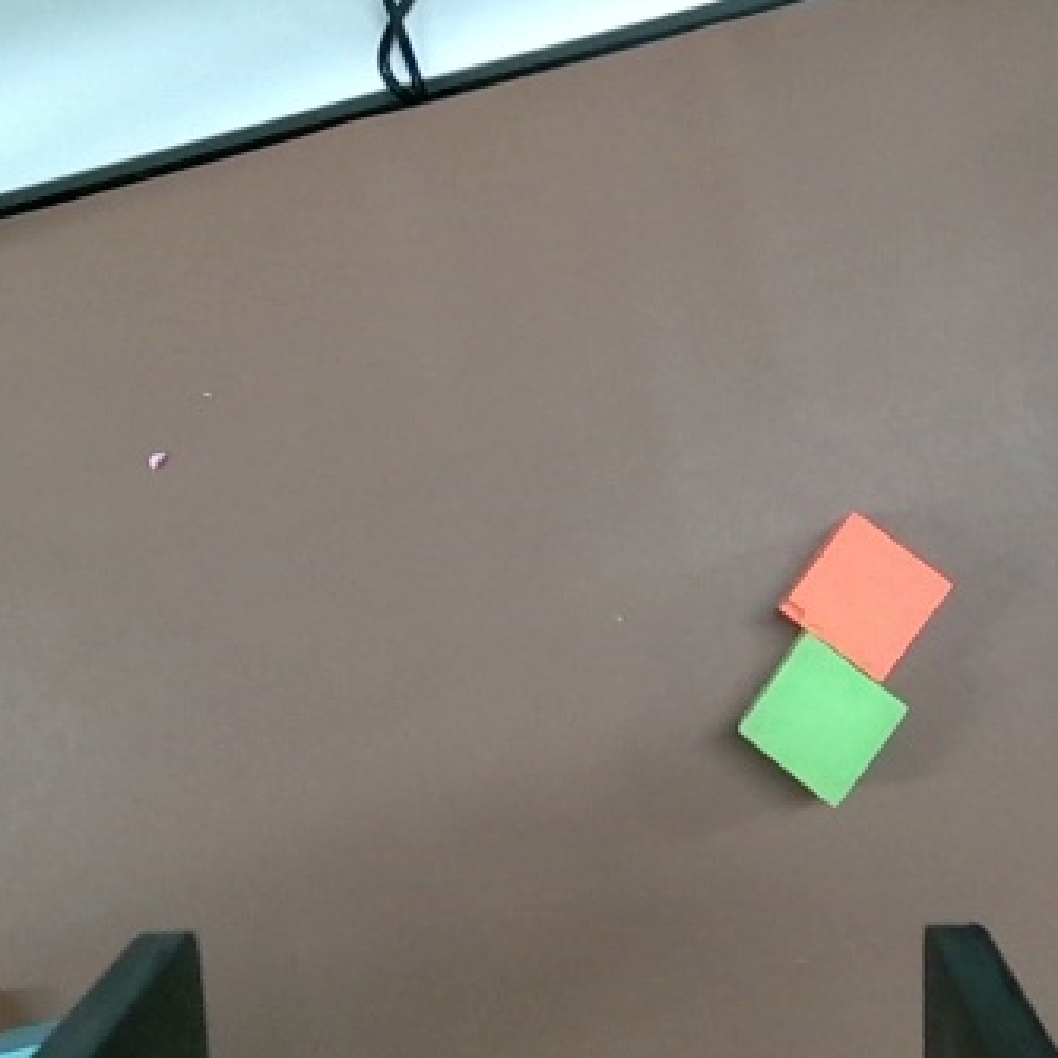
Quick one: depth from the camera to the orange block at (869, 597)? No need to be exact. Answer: 58 cm.
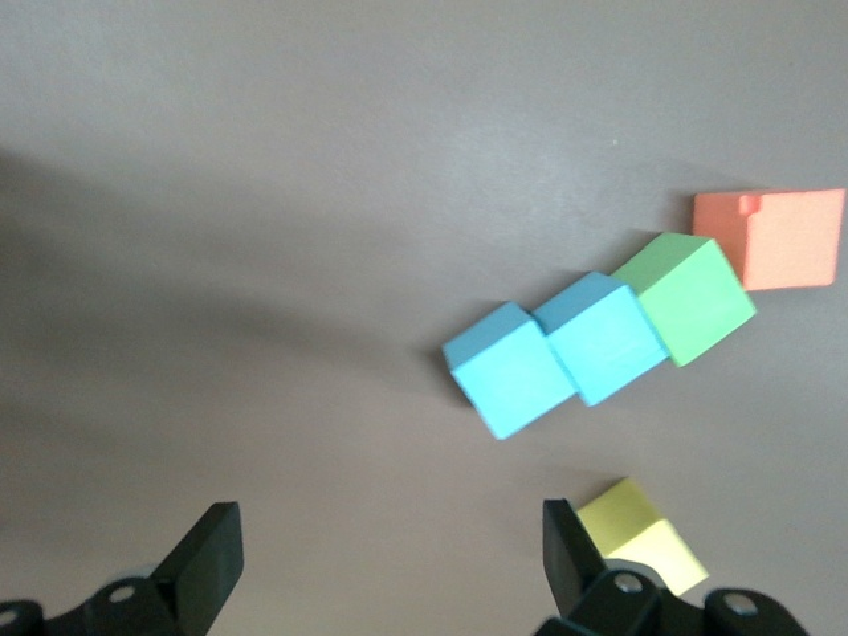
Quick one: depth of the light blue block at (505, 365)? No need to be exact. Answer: 33 cm.
